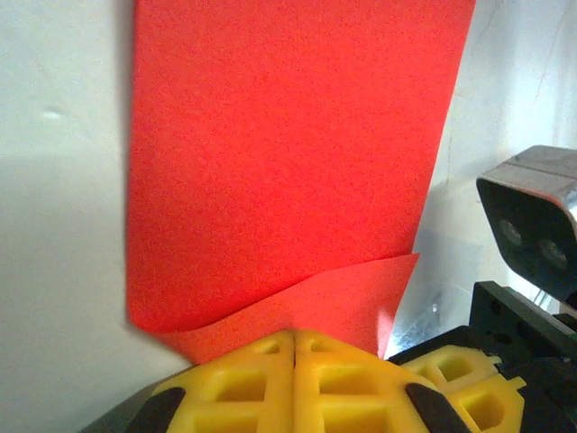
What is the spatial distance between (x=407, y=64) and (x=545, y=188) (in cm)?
5.2

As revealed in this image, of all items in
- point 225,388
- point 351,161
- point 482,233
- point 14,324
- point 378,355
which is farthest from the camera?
point 482,233

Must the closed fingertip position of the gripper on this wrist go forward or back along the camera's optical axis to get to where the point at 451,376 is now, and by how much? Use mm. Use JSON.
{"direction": "forward", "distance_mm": 31}

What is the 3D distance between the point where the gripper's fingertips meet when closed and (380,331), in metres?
0.05

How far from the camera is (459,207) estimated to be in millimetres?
165

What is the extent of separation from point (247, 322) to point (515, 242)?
0.312ft

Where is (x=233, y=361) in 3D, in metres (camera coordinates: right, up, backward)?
(-0.012, -0.030, -0.074)

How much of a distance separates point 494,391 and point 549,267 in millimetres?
42

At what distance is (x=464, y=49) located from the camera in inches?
5.21

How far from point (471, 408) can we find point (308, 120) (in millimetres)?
99

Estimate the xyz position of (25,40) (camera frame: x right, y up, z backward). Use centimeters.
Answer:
(-3.3, 2.2, -4.4)

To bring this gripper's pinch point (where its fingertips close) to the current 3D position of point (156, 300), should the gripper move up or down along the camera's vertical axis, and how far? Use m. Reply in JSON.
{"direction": "up", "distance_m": 0.019}

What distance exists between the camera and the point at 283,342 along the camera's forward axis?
0.08 m

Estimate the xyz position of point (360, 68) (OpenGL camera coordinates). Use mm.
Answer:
(18, 37, -89)

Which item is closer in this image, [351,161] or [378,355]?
[351,161]

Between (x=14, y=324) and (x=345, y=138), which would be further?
(x=345, y=138)

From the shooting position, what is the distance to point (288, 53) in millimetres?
73

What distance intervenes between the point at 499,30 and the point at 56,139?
17.6cm

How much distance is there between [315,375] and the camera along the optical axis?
69 mm

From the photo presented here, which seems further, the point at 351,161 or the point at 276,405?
the point at 351,161

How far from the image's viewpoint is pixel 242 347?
8.0 centimetres

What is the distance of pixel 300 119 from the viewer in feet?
0.26

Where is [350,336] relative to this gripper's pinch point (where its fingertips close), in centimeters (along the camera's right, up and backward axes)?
(1.9, -0.5, -2.3)

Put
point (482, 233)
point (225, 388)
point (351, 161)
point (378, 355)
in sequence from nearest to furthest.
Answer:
point (225, 388)
point (351, 161)
point (378, 355)
point (482, 233)

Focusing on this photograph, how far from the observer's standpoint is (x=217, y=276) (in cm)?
7.3

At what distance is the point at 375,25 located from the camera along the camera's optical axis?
9.0cm

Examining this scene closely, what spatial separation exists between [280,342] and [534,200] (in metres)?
0.08
